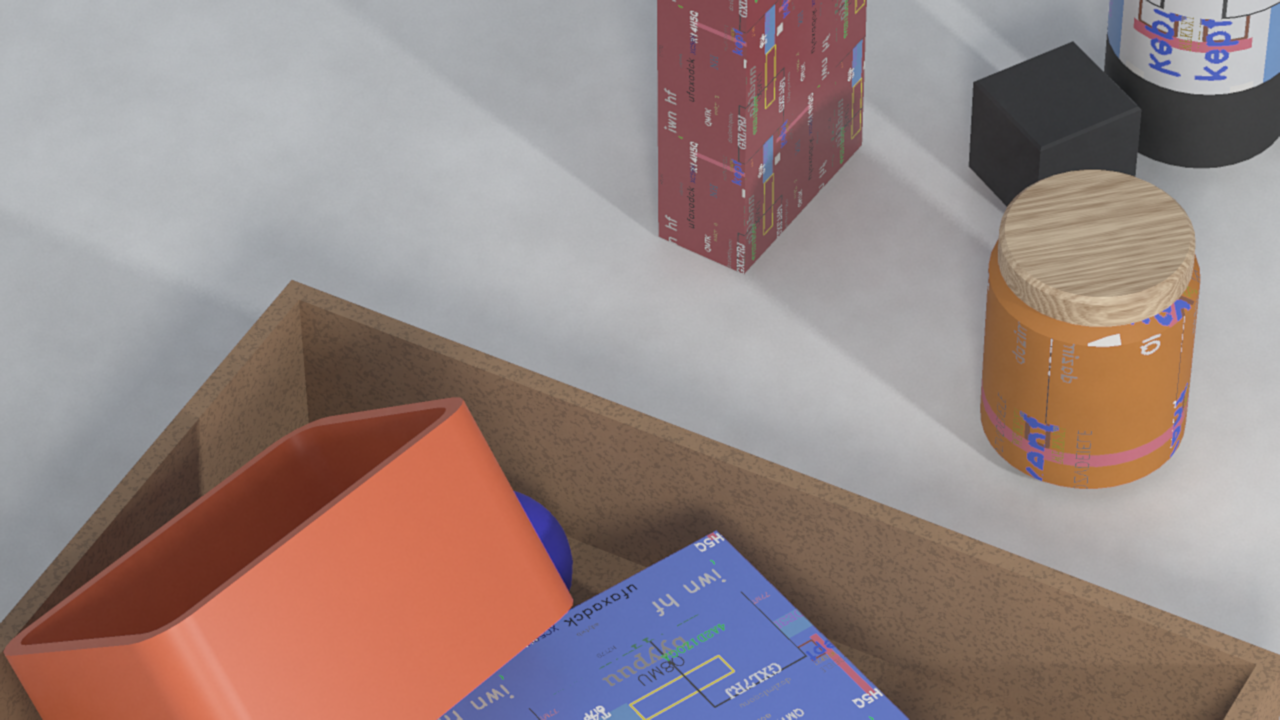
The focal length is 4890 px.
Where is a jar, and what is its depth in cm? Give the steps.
Pixel: (1089, 330)
Edges: (1081, 488), (1100, 170)
Size in pixels = sqrt((1100 - 1081)**2 + (488 - 170)**2) = 319 px
Real size ~ 12.0 cm
Depth = focal length * real size / size in pixels = 4890 * 12.0 / 319 = 183.9 cm
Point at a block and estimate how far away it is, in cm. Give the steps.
Pixel: (1050, 122)
Edges: (970, 140), (1133, 102)
Size in pixels = sqrt((1133 - 970)**2 + (140 - 102)**2) = 167 px
Real size ~ 6.9 cm
Depth = focal length * real size / size in pixels = 4890 * 6.9 / 167 = 202.0 cm
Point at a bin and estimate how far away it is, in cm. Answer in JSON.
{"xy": [320, 599], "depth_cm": 158.9}
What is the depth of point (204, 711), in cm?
156.4
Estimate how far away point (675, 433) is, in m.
1.758
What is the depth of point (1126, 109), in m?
1.921
